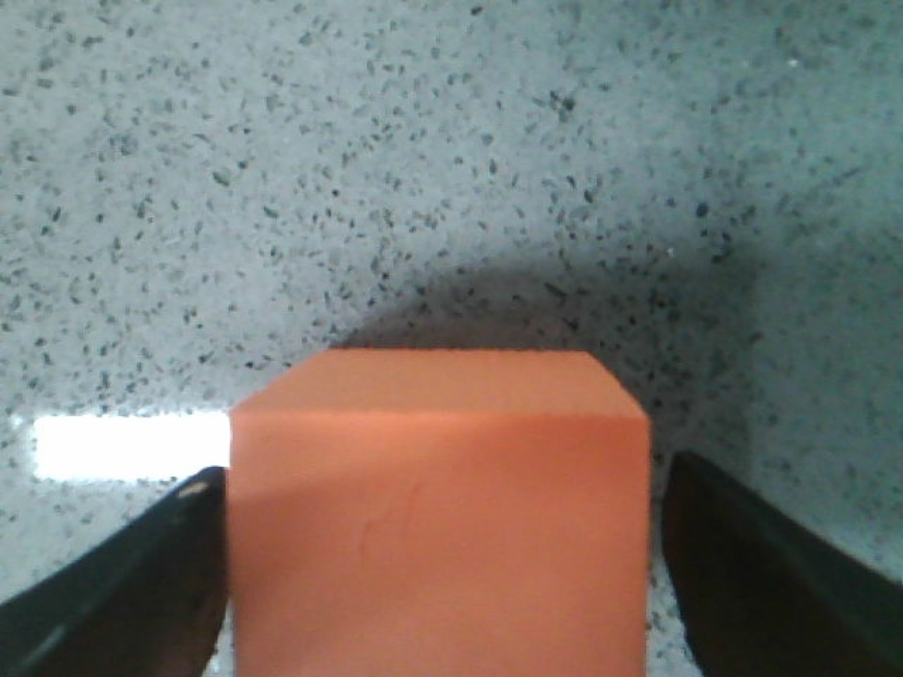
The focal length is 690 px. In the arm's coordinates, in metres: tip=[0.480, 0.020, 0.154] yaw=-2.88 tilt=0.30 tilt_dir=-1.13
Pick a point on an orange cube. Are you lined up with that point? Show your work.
Orange cube: at (440, 507)
Spot straight below the gripper: (464, 512)
Offset right in the image ≈ -0.002 m
Offset up in the image ≈ 0.007 m
Image right, in the arm's axes = (cos(yaw), sin(yaw)) = (cos(-2.88), sin(-2.88)) = (-0.966, -0.259)
Image up, in the arm's axes = (-sin(yaw), cos(yaw)) = (0.259, -0.966)
Move = offset right × image right + offset up × image up = -0.002 × (-0.966, -0.259) + 0.007 × (0.259, -0.966) = (0.004, -0.006) m
Target = tip + move = (0.480, 0.020) + (0.004, -0.006) = (0.484, 0.014) m
Length of the move = √(0.004² + (-0.006)²) = 0.007 m
Lined up (within 0.02 m)? 0.007 < 0.02, so yes
